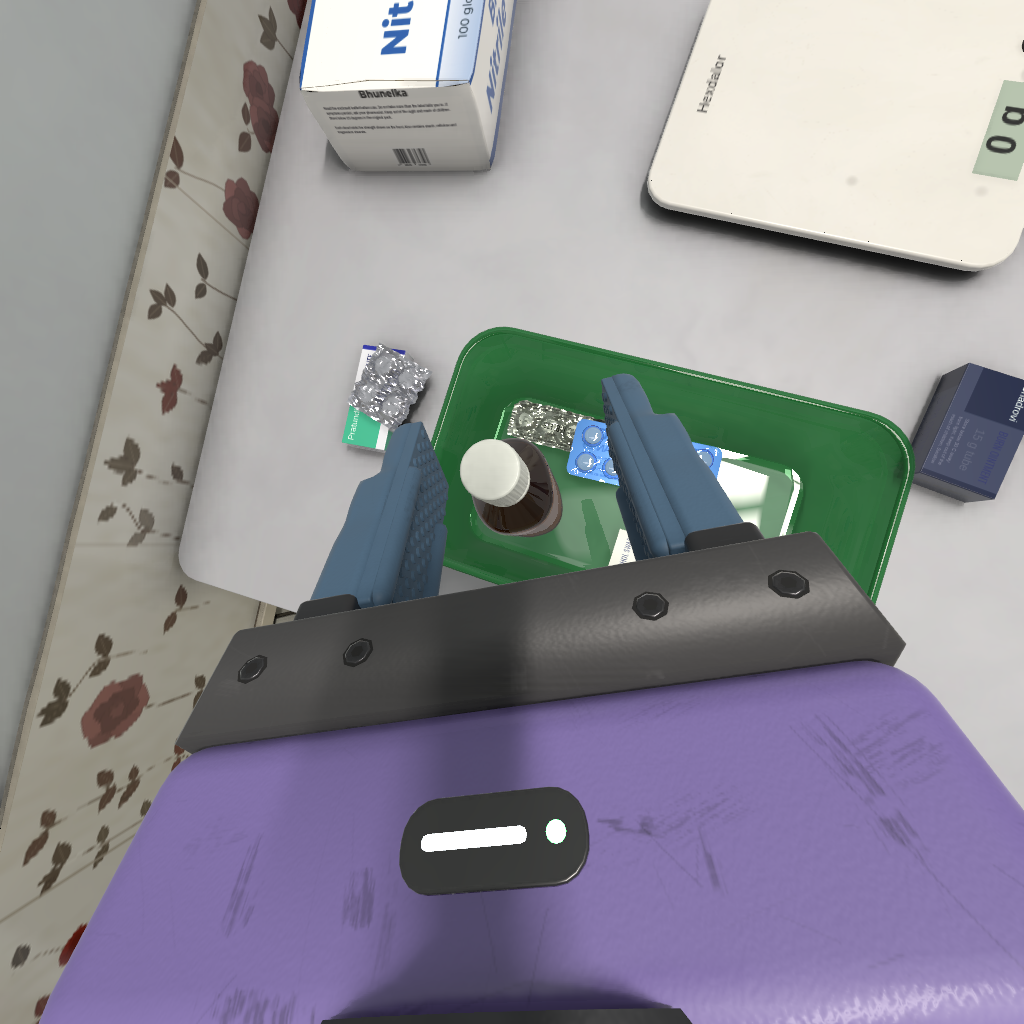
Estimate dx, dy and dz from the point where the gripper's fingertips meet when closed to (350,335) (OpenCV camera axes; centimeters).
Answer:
(-12.8, -11.2, 19.5)

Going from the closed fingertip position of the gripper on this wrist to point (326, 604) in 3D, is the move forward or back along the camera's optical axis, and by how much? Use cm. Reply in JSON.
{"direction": "back", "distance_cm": 6.3}

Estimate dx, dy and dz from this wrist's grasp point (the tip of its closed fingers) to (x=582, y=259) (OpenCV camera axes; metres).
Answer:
(0.049, -0.156, 0.169)

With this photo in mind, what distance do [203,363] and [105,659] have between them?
0.231 meters

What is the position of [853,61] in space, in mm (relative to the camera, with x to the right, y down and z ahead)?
(216, -285, 282)

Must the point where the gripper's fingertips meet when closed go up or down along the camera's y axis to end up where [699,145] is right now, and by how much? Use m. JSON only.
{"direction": "up", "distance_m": 0.217}

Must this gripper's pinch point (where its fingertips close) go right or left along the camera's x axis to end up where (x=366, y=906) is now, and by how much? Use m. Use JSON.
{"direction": "left", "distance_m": 0.016}

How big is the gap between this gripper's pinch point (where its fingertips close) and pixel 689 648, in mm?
107

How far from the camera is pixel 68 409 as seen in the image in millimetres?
277

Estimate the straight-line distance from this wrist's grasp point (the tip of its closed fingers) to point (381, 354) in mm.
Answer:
213

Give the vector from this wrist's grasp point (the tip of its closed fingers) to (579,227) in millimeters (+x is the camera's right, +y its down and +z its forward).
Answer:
(47, -180, 171)

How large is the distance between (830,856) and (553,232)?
37.1cm

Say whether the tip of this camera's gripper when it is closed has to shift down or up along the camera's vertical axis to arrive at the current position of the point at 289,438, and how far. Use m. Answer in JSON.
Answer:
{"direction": "up", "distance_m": 0.032}

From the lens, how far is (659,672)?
53 millimetres

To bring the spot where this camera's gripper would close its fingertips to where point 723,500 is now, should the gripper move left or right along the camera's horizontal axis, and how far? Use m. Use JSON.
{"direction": "right", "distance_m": 0.039}

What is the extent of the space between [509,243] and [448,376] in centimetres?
10.9

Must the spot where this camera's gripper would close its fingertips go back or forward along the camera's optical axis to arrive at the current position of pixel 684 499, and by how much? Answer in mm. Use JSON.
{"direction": "back", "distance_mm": 64}

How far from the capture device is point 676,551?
0.268 feet

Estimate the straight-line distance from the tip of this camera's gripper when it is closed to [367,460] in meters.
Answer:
0.217

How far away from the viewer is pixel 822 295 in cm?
29.2
